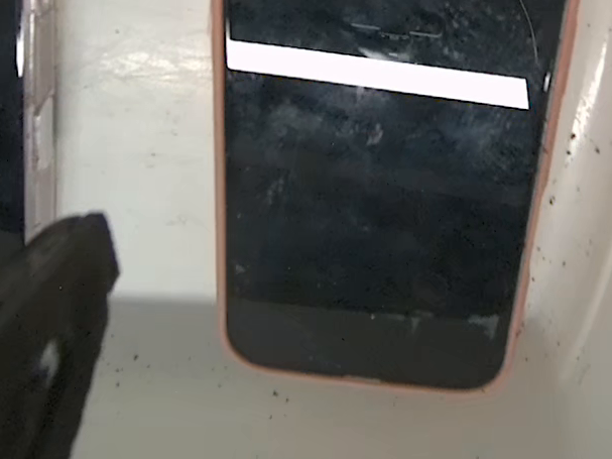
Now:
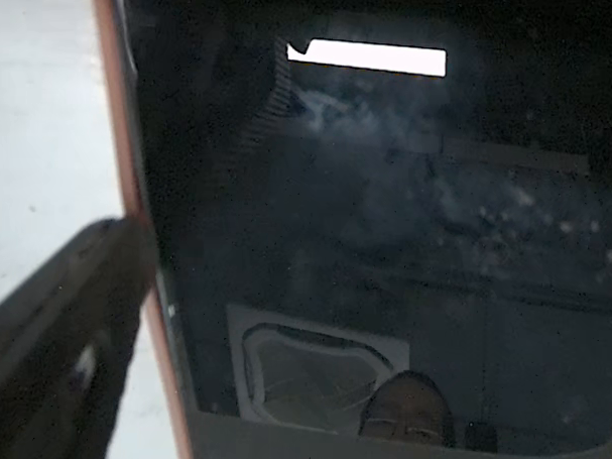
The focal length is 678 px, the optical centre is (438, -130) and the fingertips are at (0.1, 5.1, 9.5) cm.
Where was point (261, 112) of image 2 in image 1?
out of view
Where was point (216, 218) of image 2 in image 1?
[266, 10]
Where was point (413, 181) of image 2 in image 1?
out of view
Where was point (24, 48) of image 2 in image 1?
out of view
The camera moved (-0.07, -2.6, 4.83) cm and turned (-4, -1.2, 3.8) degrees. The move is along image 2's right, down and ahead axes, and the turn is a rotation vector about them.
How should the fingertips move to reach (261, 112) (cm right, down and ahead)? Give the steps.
Same point in image 1: out of view, so can't triangulate
Depth by eye ≈ 9.4 cm
Right of the camera ≈ -2.4 cm
Down from the camera ≈ 3.1 cm
From the fingertips = (right, down, depth) - fingertips = (-2.4, 3.1, 9.4) - (0.1, 5.1, 9.5) = (-2.5, -2.0, -0.1) cm
Would the fingertips close on that exact spot? no
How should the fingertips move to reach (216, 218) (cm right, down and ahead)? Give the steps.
Same point in image 1: (266, 10)
Lens distortion: small
Without the rotation = (266, 10) rotated by (4, 1.2, -3.8) degrees = (291, -29)
Disparity in y = -29 - 218 = -247 px
Pixels from centre = -29 - (-130) = 101 px
Depth = (focal length × move down - pixels from centre × move ahead) / disparity = (678 × (-2.6) - 101 × 4.83) / (-247) = (-1762.8 - 487.83) / (-247) = -2250.63 / (-247) = 9.1 cm
Right of the camera ≈ -3.0 cm
Down from the camera ≈ 4.4 cm
From the fingertips = (right, down, depth) - fingertips = (-3.0, 4.4, 9.1) - (0.1, 5.1, 9.5) = (-3.1, -0.7, -0.4) cm
Would the fingertips close on that exact spot? maybe
